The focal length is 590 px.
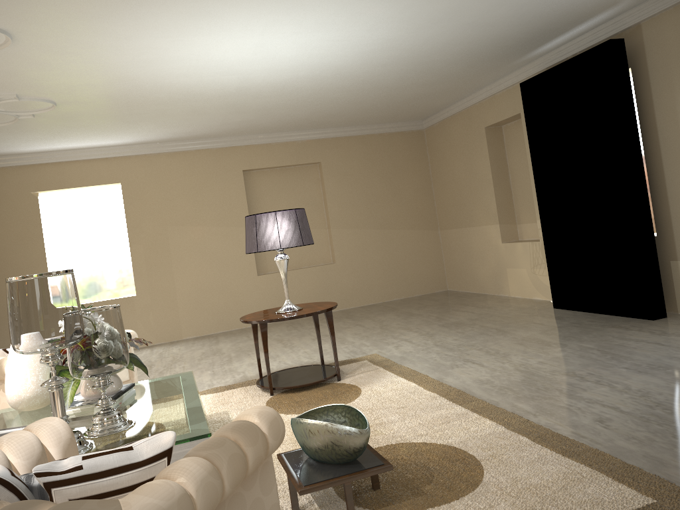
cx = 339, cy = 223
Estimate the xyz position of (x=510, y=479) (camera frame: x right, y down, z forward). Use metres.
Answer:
(0.62, 0.92, 2.13)

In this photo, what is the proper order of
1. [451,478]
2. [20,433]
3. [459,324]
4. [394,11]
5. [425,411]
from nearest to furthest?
[20,433] < [451,478] < [425,411] < [394,11] < [459,324]

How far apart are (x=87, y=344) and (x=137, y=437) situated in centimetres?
384

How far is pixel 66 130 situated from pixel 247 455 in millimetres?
5254

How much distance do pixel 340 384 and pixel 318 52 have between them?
2443 mm

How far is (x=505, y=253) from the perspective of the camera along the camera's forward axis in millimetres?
6632

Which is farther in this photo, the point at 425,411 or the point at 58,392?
the point at 425,411

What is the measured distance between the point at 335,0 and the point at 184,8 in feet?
2.91

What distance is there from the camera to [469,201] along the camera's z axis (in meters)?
7.24

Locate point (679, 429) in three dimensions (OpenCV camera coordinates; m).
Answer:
(1.37, 0.83, 2.38)

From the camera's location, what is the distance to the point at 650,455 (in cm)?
218

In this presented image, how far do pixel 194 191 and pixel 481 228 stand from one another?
3.50 metres

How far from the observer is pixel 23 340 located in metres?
2.10

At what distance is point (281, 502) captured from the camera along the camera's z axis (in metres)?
2.21

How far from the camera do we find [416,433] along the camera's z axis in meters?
2.72

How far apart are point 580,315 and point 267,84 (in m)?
3.35

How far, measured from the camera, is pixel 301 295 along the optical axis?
295 inches

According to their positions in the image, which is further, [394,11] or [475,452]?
[394,11]

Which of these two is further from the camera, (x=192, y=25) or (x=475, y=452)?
(x=192, y=25)

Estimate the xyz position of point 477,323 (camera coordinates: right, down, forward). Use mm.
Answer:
(1250, 903, 5333)

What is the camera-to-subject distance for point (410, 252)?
796 centimetres

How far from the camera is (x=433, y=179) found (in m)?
8.08

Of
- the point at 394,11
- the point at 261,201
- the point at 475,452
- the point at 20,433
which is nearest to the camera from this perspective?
the point at 20,433
